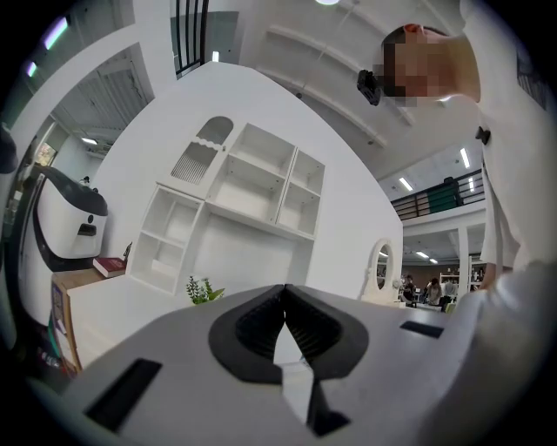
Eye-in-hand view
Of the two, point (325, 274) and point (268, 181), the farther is point (325, 274).
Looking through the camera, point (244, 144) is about 96.7 centimetres away.
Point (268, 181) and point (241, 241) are 46.9 centimetres apart.
